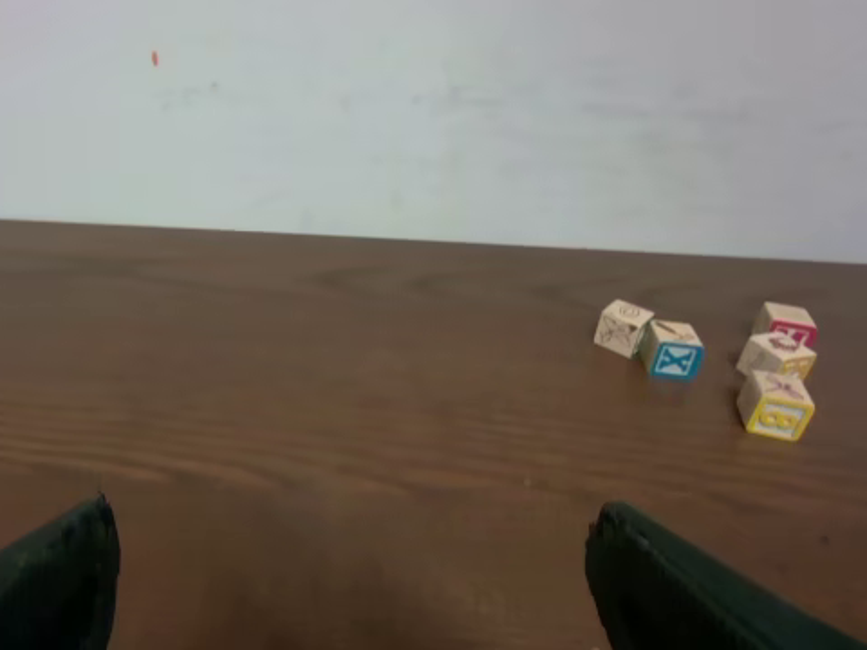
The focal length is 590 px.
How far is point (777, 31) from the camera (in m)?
0.51
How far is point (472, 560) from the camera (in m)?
0.28
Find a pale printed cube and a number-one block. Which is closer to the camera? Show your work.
Pale printed cube: at (773, 403), depth ≈ 35.4 cm
Number-one block: at (672, 345), depth ≈ 40.3 cm
Compare the depths: 35.4 < 40.3
Answer: pale printed cube
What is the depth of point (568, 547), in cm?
28.7
